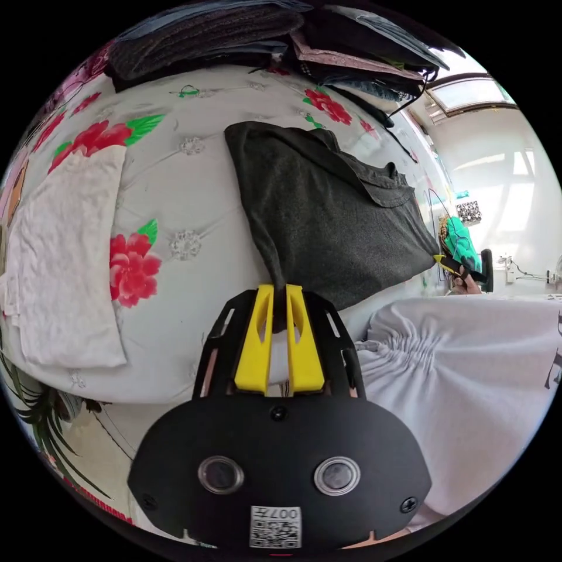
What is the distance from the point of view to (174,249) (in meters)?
0.163

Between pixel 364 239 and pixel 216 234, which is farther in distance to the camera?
pixel 364 239

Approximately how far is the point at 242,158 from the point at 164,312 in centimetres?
21.7

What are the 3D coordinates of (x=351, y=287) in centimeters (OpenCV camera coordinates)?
(10.6, 0.2, 24.2)

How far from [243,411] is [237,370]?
0.80 inches

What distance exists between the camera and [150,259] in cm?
15.1

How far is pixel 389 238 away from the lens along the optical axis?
0.304 m

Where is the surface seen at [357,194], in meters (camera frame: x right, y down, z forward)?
(0.146, -0.178, 0.273)

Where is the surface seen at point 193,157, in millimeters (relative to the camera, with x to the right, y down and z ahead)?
(-121, -173, 163)

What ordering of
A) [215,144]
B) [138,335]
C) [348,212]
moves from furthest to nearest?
[348,212], [215,144], [138,335]

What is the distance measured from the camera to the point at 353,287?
244mm

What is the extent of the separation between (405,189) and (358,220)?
0.322m

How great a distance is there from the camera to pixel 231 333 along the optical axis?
3.17 inches

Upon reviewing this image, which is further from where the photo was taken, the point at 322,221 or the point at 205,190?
the point at 322,221

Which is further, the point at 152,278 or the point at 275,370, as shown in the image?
the point at 275,370

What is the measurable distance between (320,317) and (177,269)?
16.2 centimetres

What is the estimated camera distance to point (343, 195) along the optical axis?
257 mm

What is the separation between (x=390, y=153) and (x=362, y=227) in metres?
0.448

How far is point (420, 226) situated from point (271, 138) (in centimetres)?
50.4

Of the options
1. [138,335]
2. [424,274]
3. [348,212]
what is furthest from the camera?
[424,274]

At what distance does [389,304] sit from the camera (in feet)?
1.047

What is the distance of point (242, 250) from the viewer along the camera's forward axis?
197mm

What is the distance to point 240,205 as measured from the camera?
0.195 metres
